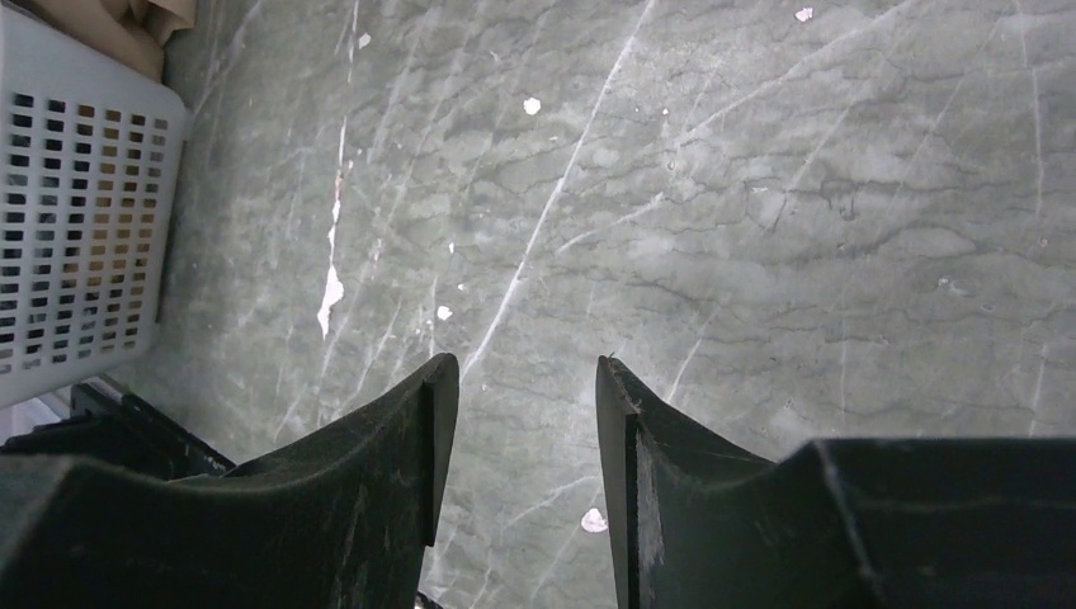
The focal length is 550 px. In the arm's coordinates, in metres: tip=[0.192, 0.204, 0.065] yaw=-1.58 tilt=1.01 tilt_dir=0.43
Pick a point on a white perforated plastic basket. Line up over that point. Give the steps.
White perforated plastic basket: at (95, 121)
Going straight down, the gripper lands at: (621, 354)
Offset right in the image ~ -0.293 m
Offset up in the image ~ 0.120 m
Image right, in the arm's axes = (cos(yaw), sin(yaw)) = (cos(-1.58), sin(-1.58)) = (-0.009, -1.000)
Image up, in the arm's axes = (-sin(yaw), cos(yaw)) = (1.000, -0.009)
Move = offset right * image right + offset up * image up = -0.293 * (-0.009, -1.000) + 0.120 * (1.000, -0.009) = (0.123, 0.292) m
Target = tip + move = (0.192, 0.204) + (0.123, 0.292) = (0.315, 0.496) m
Length of the move = sqrt(0.123**2 + 0.292**2) = 0.317 m
Already lined up (within 0.02 m)? 0.317 >= 0.02, so no
